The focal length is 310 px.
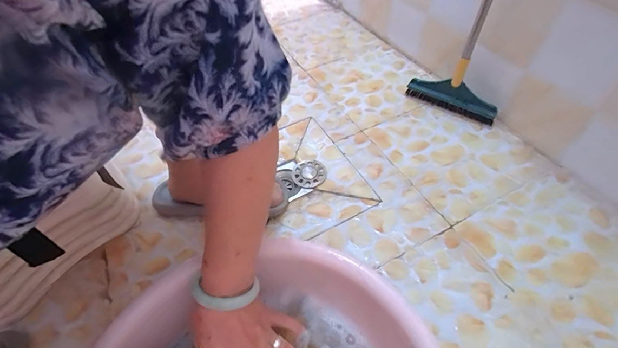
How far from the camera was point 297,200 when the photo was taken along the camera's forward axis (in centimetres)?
64.8

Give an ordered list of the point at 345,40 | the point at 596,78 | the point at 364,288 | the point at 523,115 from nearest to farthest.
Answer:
the point at 364,288
the point at 596,78
the point at 523,115
the point at 345,40

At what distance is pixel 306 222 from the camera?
0.604m

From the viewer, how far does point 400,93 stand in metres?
0.840

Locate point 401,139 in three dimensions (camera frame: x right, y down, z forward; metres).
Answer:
(0.222, -0.082, 0.741)

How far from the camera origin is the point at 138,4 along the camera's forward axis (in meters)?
0.151

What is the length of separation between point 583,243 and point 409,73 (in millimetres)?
584

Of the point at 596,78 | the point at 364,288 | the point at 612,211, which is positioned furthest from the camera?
the point at 596,78

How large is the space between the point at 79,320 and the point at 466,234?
690mm

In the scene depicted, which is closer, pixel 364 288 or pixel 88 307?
pixel 364 288

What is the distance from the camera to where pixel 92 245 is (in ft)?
1.831

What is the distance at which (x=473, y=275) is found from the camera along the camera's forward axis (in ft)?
1.747

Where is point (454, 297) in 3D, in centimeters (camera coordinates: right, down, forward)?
(23.9, 20.3, 50.8)

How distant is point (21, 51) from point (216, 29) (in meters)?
0.094

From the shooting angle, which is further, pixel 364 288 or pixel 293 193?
pixel 293 193

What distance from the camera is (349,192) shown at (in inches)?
25.59

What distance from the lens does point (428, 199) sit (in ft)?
2.073

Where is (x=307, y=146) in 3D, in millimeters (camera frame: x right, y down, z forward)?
(-5, -65, 739)

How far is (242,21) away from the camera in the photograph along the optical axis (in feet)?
0.641

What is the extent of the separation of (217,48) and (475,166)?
65.5 cm

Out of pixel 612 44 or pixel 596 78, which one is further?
pixel 596 78

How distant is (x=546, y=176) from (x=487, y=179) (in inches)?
4.81

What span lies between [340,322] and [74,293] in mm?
463
